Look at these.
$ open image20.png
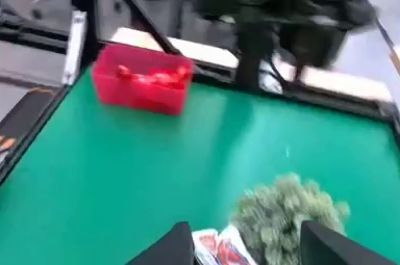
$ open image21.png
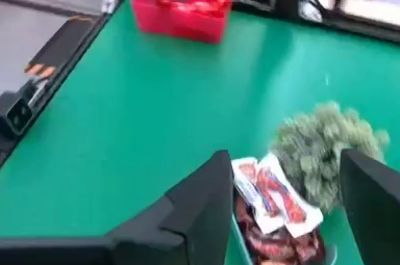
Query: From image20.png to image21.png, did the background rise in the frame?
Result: Yes
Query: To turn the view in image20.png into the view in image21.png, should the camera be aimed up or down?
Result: Down
